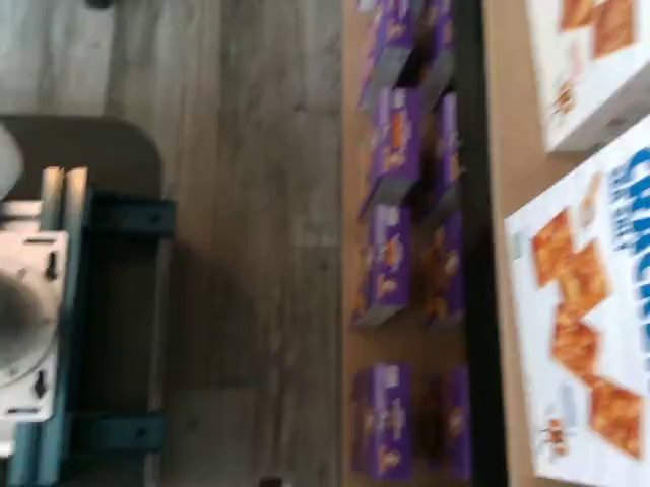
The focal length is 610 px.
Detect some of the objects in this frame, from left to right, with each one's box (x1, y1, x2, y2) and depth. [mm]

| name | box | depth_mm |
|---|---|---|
| purple box | [351, 363, 413, 480] | 753 |
| purple box | [352, 205, 411, 326] | 806 |
| purple box | [360, 0, 425, 112] | 911 |
| purple box | [361, 88, 422, 214] | 869 |
| purple box | [425, 366, 472, 480] | 849 |
| purple box | [426, 212, 465, 328] | 887 |
| purple box | [433, 93, 460, 203] | 880 |

